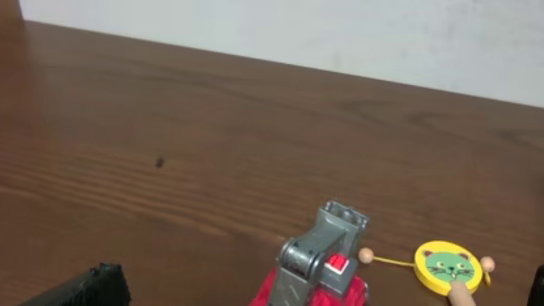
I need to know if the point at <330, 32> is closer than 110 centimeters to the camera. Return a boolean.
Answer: True
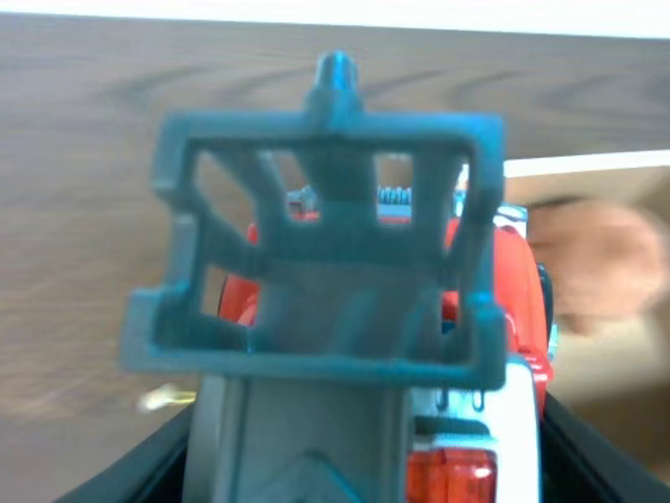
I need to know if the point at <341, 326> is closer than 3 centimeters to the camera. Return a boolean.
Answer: False
